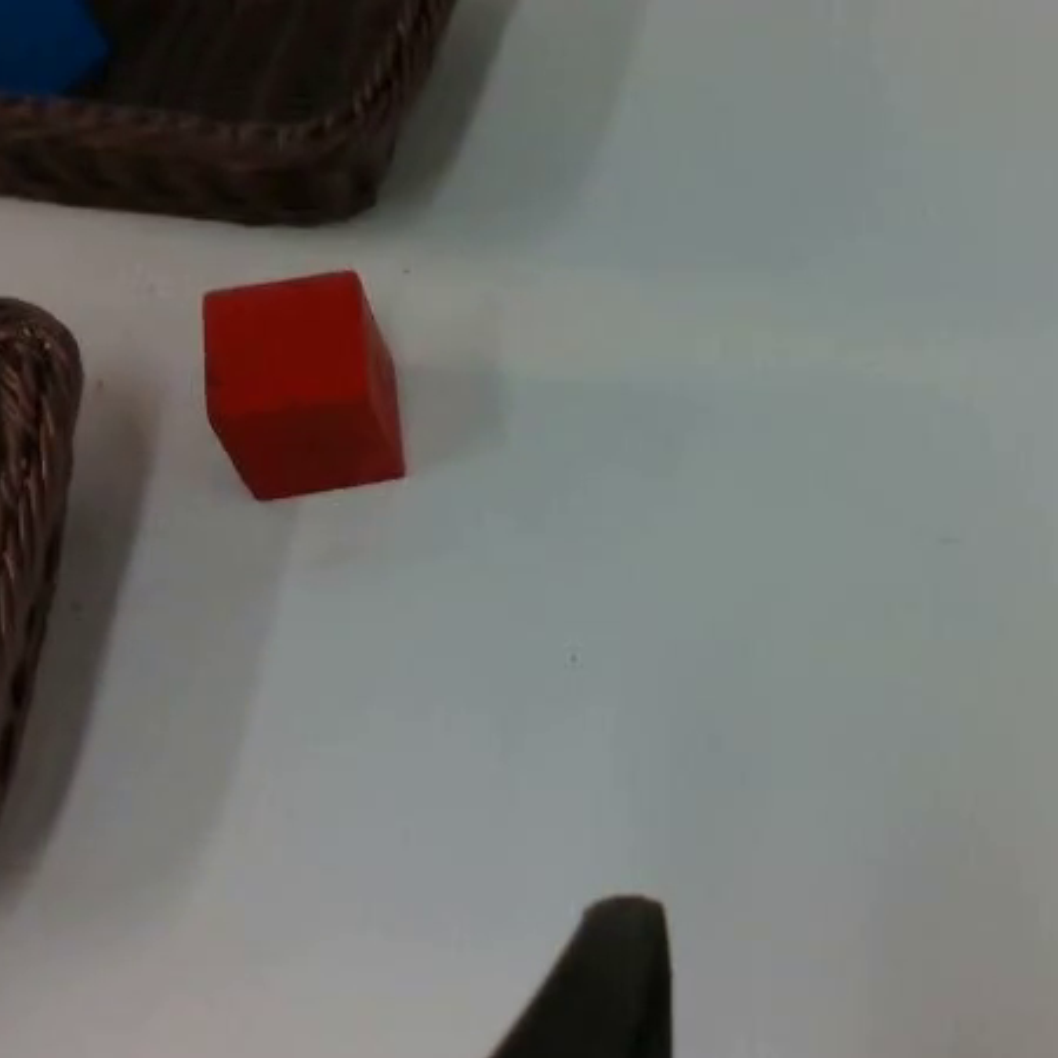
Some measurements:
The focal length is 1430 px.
Q1. I'm about to grab the red plain-faced cube at pixel [302, 400]. How wide is it?
A1. 6.1 cm

Q2. What is the distance between the camera and the red plain-faced cube at pixel [302, 400]?
A2. 42.1 cm

Q3. dist the red plain-faced cube at pixel [302, 400] to the blue plain-faced cube at pixel [41, 45]?
A3. 21.5 cm

Q4. Camera-to-blue plain-faced cube at pixel [41, 45] range?
A4. 52.3 cm

